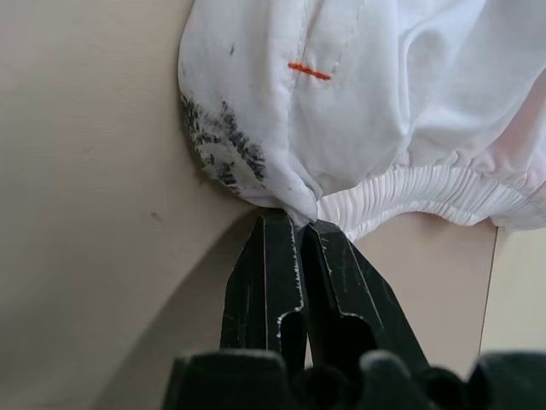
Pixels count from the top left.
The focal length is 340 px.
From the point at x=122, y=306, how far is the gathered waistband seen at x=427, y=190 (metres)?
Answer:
About 0.105 m
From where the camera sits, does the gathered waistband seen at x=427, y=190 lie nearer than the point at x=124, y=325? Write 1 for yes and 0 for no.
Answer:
0
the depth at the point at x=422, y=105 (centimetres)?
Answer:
About 7.9 cm
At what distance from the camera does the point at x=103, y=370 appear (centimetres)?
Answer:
About 8.2 cm
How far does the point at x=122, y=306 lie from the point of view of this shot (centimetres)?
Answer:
About 8.2 cm
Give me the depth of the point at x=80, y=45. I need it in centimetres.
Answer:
About 6.7 cm
